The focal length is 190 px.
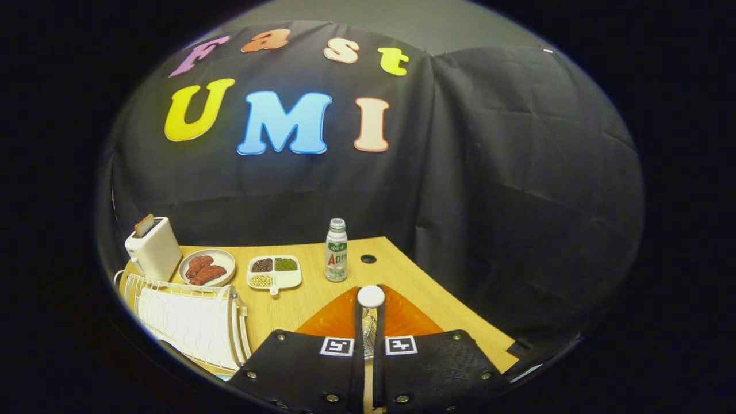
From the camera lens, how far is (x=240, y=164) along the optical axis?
1.776ft

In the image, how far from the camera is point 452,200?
32.14 inches

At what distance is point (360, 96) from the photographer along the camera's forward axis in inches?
27.53

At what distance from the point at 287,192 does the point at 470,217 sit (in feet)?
2.522

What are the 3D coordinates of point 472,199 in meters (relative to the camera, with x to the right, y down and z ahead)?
(0.435, -0.076, 0.734)

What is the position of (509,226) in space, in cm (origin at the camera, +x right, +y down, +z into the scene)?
(53.8, 5.6, 59.6)

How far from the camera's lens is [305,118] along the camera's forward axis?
0.618 metres

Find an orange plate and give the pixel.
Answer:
[339,319]

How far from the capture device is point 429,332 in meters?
0.074

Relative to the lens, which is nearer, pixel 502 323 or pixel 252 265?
pixel 252 265

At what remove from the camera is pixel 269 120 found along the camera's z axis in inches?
21.59

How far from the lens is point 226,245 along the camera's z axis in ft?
1.883

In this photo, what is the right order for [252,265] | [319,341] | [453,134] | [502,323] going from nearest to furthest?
1. [319,341]
2. [252,265]
3. [502,323]
4. [453,134]

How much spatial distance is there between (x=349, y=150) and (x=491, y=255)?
2.571 ft

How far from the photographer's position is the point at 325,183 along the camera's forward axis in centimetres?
73.9

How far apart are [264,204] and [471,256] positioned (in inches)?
35.07

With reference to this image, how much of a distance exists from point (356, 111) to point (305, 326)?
34.24 inches

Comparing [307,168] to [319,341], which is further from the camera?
[307,168]

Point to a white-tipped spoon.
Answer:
(371, 296)
